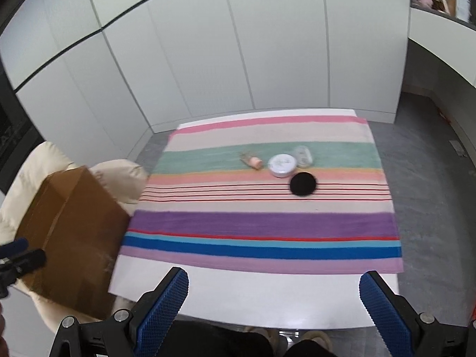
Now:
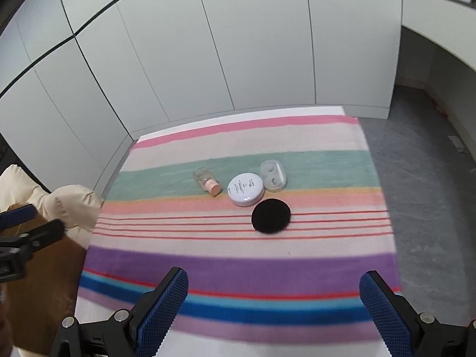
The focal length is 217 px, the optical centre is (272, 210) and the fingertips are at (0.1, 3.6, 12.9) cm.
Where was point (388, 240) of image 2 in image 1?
[389, 204]
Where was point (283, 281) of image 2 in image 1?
[313, 228]
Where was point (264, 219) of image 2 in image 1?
[298, 186]
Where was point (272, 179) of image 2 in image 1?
[303, 159]
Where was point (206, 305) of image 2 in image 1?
[252, 247]
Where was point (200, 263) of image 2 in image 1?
[247, 217]
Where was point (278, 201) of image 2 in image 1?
[308, 174]
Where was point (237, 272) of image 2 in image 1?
[278, 222]
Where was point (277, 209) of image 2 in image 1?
[308, 179]
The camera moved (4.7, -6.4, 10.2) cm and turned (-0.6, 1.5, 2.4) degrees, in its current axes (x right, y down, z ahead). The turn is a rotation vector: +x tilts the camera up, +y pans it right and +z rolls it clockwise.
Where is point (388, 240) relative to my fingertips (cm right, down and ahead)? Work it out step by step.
Match in image 1: (389, 204)
Lens distortion: too large to triangulate
Depth by eye ~ 26.3 cm
Right of the camera ~ 15.9 cm
Down from the camera ~ 4.1 cm
Offset = (right, down, depth) - fingertips = (15.9, 4.1, 26.3) - (0.1, 3.6, 12.9) = (15.8, 0.5, 13.4) cm
Would closing now pinch that exact spot? no
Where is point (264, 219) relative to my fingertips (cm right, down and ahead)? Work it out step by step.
Match in image 1: (298, 186)
Lens distortion: small
Without the rotation = (298, 186) rotated by (0.6, -1.5, -2.4) degrees = (291, 183)
Shift in y = 183 - 219 = -36 px
Pixels from centre = 183 - 210 = -27 px
Depth = (focal length * move down - pixels from centre * move ahead) / shift = (217 * (-6.4) - (-27) * 10.2) / (-36) = (-1388.8 - (-275.4)) / (-36) = -1113.4 / (-36) = 30.9 cm
Right of the camera = (x - centre x) * depth / focal length = (264 - 272) * 30.9 / 217 = -1.1 cm
Down from the camera = (y - centre y) * depth / focal length = (219 - 210) * 30.9 / 217 = 1.3 cm
Offset = (right, down, depth) - fingertips = (-1.1, 1.3, 30.9) - (0.1, 3.6, 12.9) = (-1.2, -2.3, 18.0) cm
Would closing now pinch that exact spot? no
